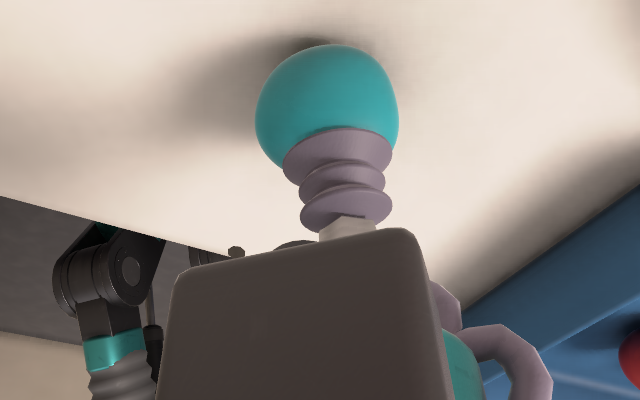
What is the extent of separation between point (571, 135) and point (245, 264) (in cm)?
12.8

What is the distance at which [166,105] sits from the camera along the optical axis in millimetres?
150

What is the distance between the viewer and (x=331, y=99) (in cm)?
11.9

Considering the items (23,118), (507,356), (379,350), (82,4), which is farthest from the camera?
(23,118)

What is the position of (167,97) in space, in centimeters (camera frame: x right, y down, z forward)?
(-4.0, -2.7, 14.8)

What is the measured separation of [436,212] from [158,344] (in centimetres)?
76.5

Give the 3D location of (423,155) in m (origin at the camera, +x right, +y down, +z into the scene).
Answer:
(0.031, -0.013, 0.168)

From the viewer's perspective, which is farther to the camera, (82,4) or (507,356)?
(82,4)

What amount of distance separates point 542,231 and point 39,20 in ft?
0.54

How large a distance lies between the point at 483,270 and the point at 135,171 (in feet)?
0.43

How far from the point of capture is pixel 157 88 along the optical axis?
0.15 m

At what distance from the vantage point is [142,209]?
0.596 ft

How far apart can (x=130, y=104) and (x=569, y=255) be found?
0.15 m

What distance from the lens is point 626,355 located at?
0.24 metres

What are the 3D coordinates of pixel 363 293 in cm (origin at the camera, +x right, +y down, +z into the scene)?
(0.5, 1.0, 6.2)

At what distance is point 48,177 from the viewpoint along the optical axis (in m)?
0.17

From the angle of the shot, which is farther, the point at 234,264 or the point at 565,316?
the point at 565,316

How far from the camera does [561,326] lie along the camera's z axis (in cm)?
18.7

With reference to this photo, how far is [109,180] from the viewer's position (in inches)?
6.74

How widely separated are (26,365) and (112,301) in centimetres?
122.1

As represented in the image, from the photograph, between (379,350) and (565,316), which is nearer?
(379,350)

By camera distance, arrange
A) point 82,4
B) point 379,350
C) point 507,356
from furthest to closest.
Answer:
point 82,4
point 507,356
point 379,350

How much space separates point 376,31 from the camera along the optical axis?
13.5cm
